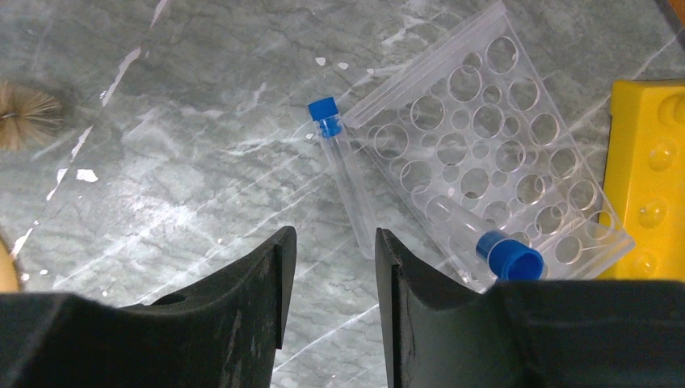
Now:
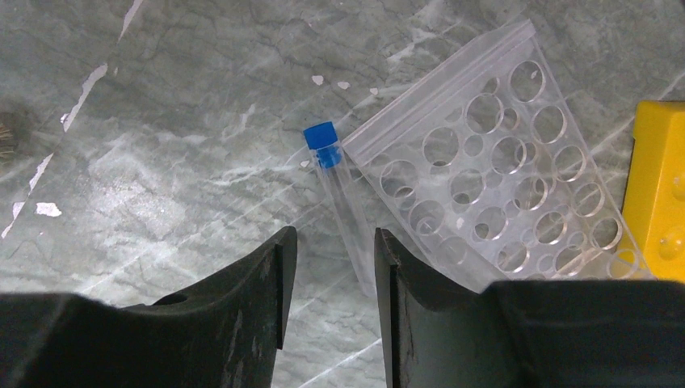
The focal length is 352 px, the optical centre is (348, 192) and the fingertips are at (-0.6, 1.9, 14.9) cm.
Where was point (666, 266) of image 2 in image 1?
[645, 233]
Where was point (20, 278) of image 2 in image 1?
[60, 237]
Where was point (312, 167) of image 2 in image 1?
[316, 139]
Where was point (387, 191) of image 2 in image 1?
[383, 161]
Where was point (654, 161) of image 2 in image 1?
[630, 134]
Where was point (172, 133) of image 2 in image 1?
[194, 108]
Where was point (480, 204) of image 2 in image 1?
[469, 174]
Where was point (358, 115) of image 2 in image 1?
[356, 92]
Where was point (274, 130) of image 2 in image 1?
[282, 106]
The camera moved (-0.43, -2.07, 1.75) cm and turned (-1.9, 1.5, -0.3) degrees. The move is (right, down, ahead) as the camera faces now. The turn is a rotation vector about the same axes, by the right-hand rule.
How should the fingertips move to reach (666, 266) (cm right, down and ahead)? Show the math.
Same point in image 1: (645, 233)
Lens distortion: small
Without the rotation = (645, 233) rotated by (1.9, -1.5, 0.3) degrees = (628, 222)
Parallax in y = 222 - 266 = -44 px
Pixels from centre = 222 - 192 = 30 px
Depth = (focal length * move down - pixels from centre * move ahead) / parallax = (352 * (-2.07) - 30 * 1.75) / (-44) = (-728.64 - 52.5) / (-44) = -781.14 / (-44) = 17.8 cm
Right of the camera ≈ 16.3 cm
Down from the camera ≈ 3.8 cm
From the fingertips = (right, down, depth) - fingertips = (16.3, 3.8, 17.8) - (-0.6, 1.9, 14.9) = (16.9, 1.9, 2.9) cm
Between the fingers? no
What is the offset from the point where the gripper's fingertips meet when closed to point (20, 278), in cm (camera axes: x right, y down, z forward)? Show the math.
Same point in image 1: (60, 237)
Lens distortion: small
Without the rotation = (60, 237) rotated by (1.9, -1.5, 0.3) degrees = (45, 224)
Parallax in y = 224 - 278 = -54 px
Pixels from centre = 224 - 192 = 32 px
Depth = (focal length * move down - pixels from centre * move ahead) / parallax = (352 * (-2.07) - 32 * 1.75) / (-54) = (-728.64 - 56) / (-54) = -784.64 / (-54) = 14.5 cm
Right of the camera ≈ -13.7 cm
Down from the camera ≈ 3.6 cm
From the fingertips = (right, down, depth) - fingertips = (-13.7, 3.6, 14.5) - (-0.6, 1.9, 14.9) = (-13.1, 1.7, -0.4) cm
Between the fingers? no
